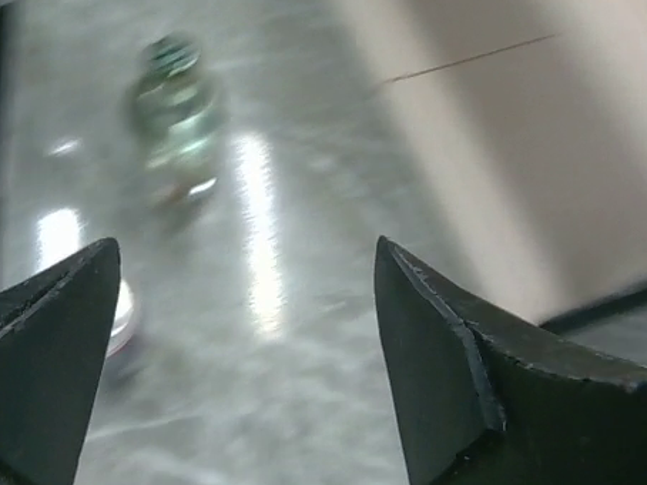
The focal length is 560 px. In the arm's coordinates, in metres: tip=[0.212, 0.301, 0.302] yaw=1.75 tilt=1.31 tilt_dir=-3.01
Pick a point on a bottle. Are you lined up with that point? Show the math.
Bottle: at (176, 99)
Spot straight below the gripper: (200, 372)
Offset right in the picture ~ -0.027 m
Offset up in the picture ~ 0.133 m
Picture right, in the arm's axes = (cos(yaw), sin(yaw)) = (cos(1.75), sin(1.75)) = (-0.178, 0.984)
Picture up, in the arm's axes = (-sin(yaw), cos(yaw)) = (-0.984, -0.178)
Move = offset right * picture right + offset up * picture up = -0.027 * (-0.178, 0.984) + 0.133 * (-0.984, -0.178) = (-0.126, -0.050) m
New position = tip + move = (0.212, 0.301) + (-0.126, -0.050) = (0.086, 0.251) m
Distance to move = sqrt((-0.126)**2 + (-0.050)**2) = 0.136 m
Lined up (within 0.02 m)? 0.136 >= 0.02, so no
